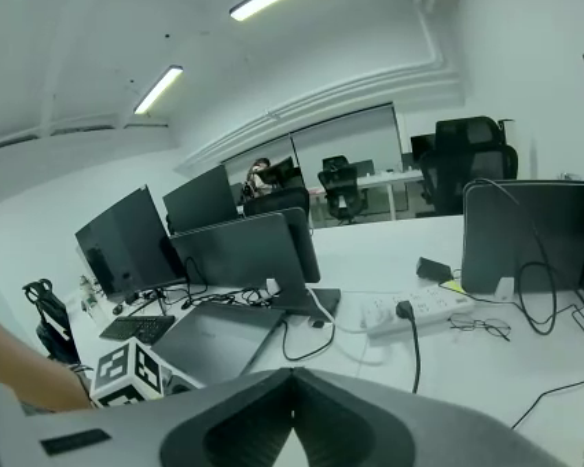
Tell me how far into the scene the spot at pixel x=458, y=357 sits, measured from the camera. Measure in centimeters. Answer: 26.9 centimeters.
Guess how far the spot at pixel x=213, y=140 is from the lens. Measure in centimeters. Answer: 359.3 centimeters.
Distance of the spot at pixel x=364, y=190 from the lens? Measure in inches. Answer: 116.7 inches.
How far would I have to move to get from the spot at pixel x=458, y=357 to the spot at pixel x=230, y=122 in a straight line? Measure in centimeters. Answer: 453.6 centimeters.
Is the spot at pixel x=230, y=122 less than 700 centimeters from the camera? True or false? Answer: True.
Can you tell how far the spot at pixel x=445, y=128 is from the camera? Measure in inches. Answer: 35.5 inches.
